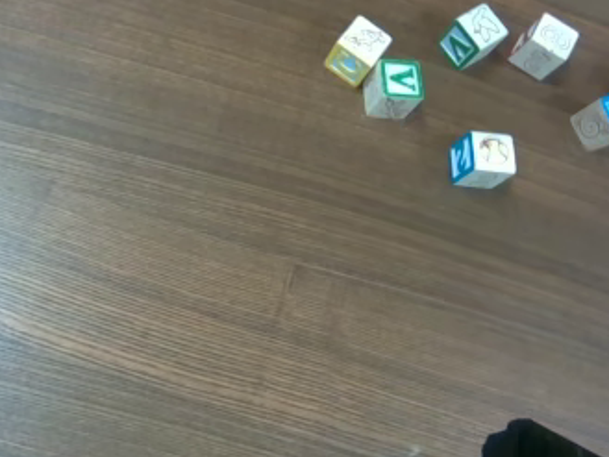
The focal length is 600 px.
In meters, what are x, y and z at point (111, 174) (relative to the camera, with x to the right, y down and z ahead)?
(-0.127, -0.035, 0.383)

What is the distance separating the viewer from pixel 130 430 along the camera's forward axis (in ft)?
1.11

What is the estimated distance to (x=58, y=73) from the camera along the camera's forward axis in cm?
39.5

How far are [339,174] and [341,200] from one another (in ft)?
0.06

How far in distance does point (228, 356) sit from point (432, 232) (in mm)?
170

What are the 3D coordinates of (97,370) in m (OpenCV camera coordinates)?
(-0.124, 0.085, 0.343)

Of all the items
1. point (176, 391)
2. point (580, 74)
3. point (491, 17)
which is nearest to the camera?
point (176, 391)

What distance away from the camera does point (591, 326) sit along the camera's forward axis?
1.482ft

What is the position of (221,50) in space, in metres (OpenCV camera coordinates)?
(-0.062, -0.129, 0.437)

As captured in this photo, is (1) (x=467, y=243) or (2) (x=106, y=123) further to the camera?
(1) (x=467, y=243)

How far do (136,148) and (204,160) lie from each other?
47 mm

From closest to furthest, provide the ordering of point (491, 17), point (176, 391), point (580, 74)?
point (176, 391) → point (491, 17) → point (580, 74)

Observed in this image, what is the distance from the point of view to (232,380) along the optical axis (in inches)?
14.39

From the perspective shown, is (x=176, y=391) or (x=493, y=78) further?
(x=493, y=78)

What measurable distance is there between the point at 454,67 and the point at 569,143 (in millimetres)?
105

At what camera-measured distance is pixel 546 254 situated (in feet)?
1.51

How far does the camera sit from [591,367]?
44.1 cm

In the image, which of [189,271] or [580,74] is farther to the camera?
[580,74]

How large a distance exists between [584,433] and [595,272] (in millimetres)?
115

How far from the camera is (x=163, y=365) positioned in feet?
1.17

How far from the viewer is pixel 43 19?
404mm

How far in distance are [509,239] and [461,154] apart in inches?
2.76

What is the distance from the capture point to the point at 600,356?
0.45 metres
